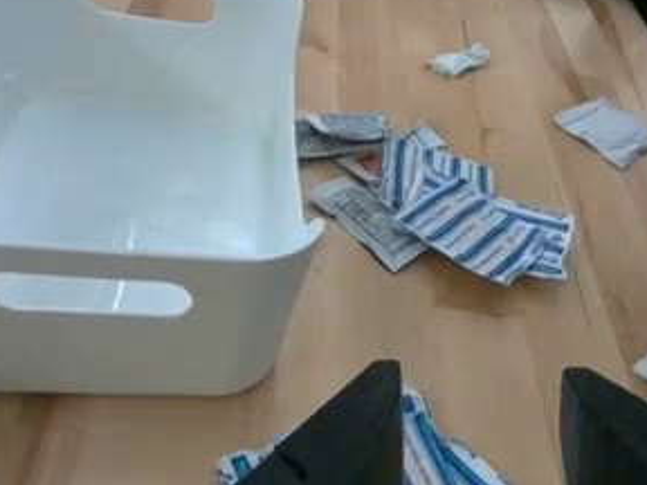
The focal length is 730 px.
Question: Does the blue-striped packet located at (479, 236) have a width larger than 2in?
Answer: yes

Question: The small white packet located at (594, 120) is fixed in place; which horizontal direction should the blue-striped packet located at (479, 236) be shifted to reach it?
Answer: right

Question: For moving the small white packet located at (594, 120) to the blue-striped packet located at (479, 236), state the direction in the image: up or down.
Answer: down

